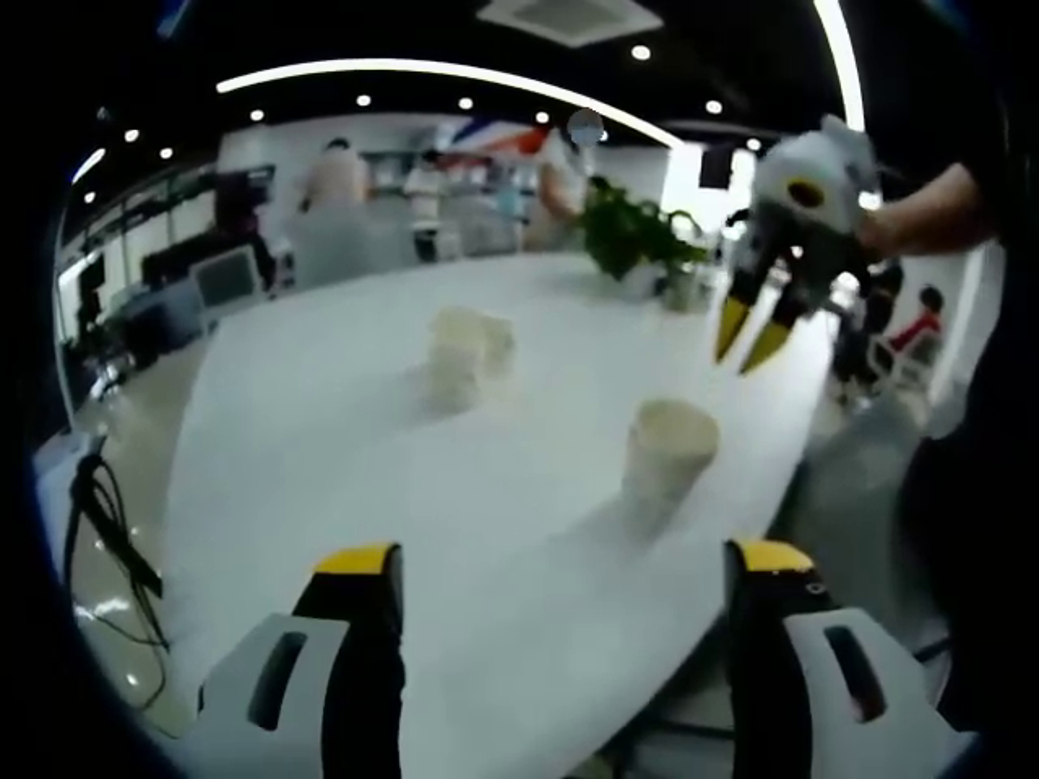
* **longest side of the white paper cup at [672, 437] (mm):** 93
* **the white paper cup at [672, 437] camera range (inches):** 10.4
